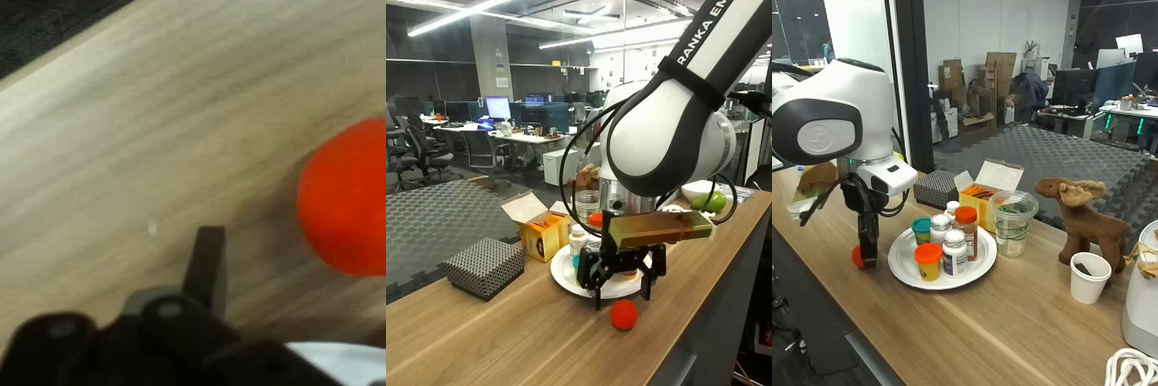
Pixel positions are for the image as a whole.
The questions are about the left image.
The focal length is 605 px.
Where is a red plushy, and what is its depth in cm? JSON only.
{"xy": [380, 199], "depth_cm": 14.4}
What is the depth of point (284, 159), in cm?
18.7
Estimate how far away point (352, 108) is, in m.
0.186
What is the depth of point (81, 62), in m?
0.176
